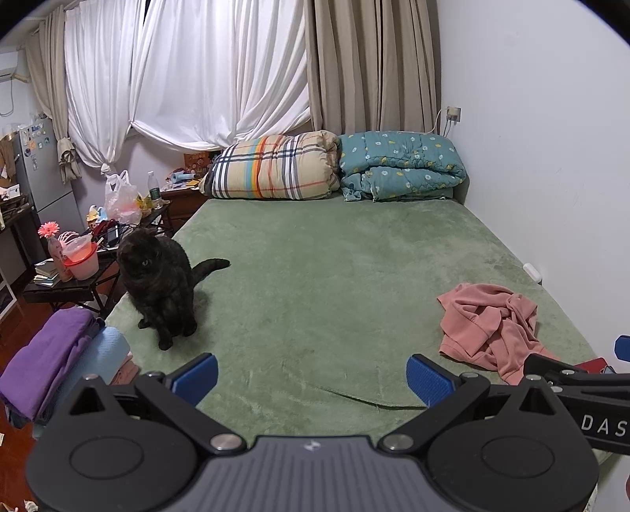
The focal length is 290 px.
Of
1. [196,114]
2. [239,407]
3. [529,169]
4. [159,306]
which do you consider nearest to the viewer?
[239,407]

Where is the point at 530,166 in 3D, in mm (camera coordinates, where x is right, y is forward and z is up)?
(834, 824, 463)

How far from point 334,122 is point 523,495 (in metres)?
1.952

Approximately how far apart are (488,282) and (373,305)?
0.413 meters

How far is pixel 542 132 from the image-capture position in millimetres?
695

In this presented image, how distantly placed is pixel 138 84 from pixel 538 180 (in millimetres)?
2491

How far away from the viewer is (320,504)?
4.2cm

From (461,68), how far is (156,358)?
193.7 cm

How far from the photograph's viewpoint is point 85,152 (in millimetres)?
1717

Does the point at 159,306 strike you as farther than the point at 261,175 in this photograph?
No

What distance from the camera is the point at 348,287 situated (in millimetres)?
820

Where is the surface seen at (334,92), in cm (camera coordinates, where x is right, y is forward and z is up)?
(13.8, 154.4, 121.5)

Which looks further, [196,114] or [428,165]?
[196,114]

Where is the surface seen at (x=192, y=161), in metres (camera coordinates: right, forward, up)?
(-0.875, 1.871, 0.915)

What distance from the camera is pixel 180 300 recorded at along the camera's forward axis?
678 mm

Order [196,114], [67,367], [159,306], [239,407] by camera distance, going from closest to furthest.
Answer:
[67,367] → [239,407] → [159,306] → [196,114]

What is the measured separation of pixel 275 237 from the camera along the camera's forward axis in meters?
1.096

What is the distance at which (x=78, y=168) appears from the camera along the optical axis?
1819 millimetres

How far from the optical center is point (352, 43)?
1328mm

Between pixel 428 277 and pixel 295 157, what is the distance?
0.947m

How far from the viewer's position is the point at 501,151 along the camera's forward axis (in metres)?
1.010

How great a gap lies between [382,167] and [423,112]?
2.152ft

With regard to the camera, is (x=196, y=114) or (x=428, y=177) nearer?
(x=428, y=177)
